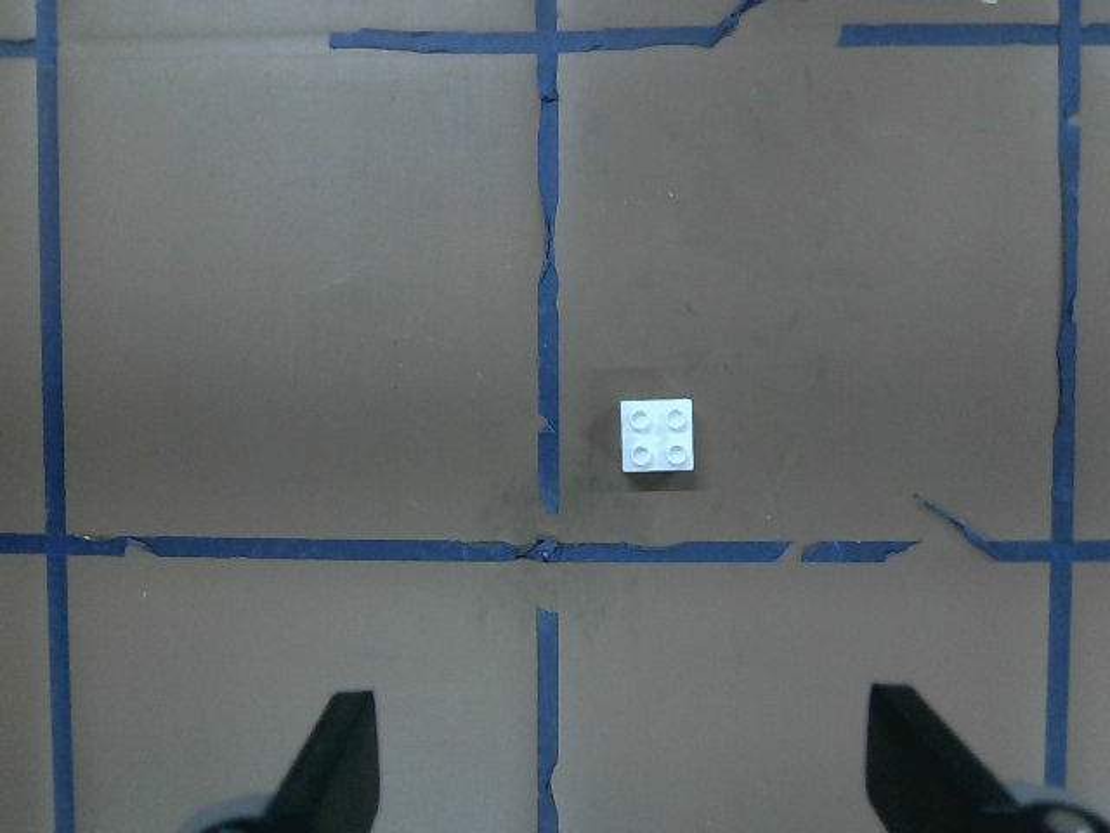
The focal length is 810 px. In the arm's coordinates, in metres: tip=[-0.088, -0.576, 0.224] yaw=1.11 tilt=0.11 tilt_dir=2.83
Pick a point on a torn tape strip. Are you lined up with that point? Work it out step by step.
Torn tape strip: pixel (829, 550)
Spot straight below the gripper: (594, 537)
Error right in the image ≈ 0.110 m
Error up in the image ≈ -0.008 m
Image right, in the arm's axes = (cos(yaw), sin(yaw)) = (cos(1.11), sin(1.11)) = (0.445, 0.896)
Image up, in the arm's axes = (-sin(yaw), cos(yaw)) = (-0.896, 0.445)
Move = error right * image right + error up * image up = 0.110 * (0.445, 0.896) + (-0.008) * (-0.896, 0.445) = (0.056, 0.095) m
Target = tip + move = (-0.088, -0.576) + (0.056, 0.095) = (-0.032, -0.481) m
Length of the move = sqrt(0.056^2 + 0.095^2) = 0.110 m
Lined up (within 0.02 m)? 0.110 >= 0.02, so no
